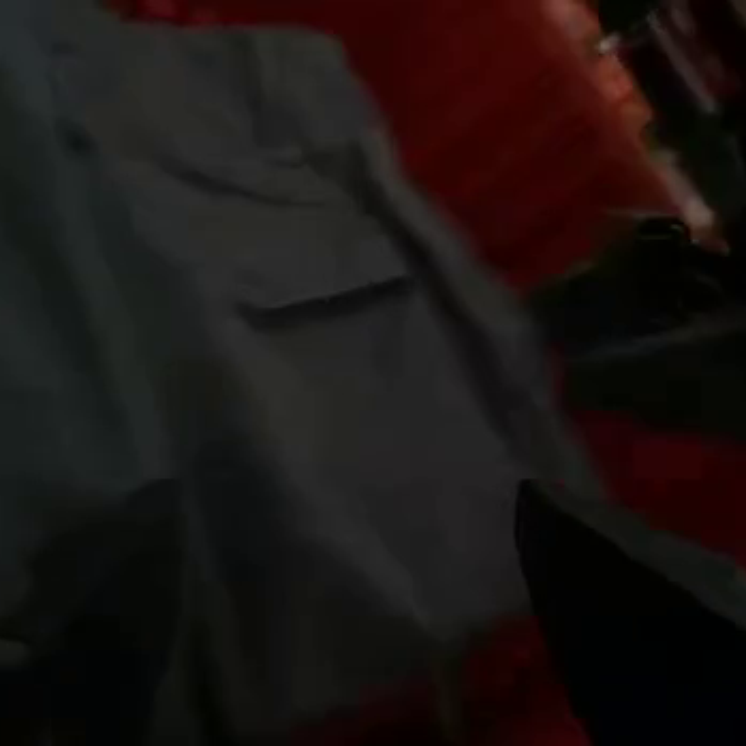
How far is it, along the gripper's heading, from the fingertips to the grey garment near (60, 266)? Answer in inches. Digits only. 2.2
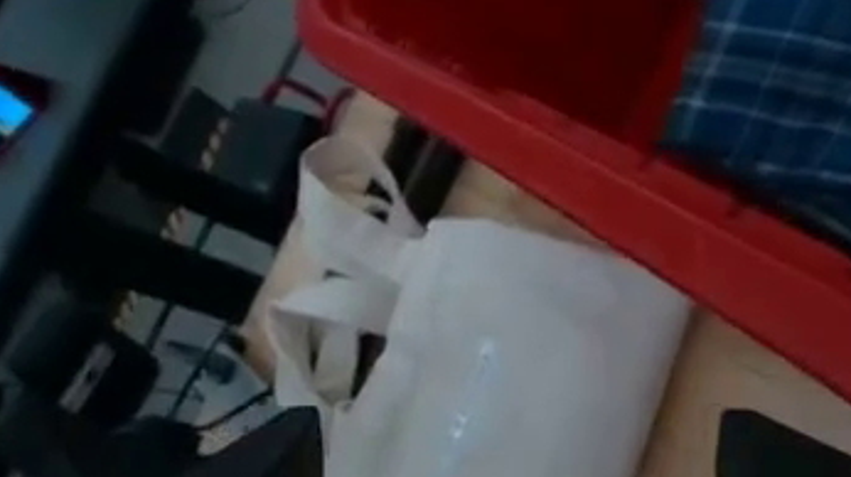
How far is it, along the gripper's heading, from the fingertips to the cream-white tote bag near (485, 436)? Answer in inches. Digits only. 12.6
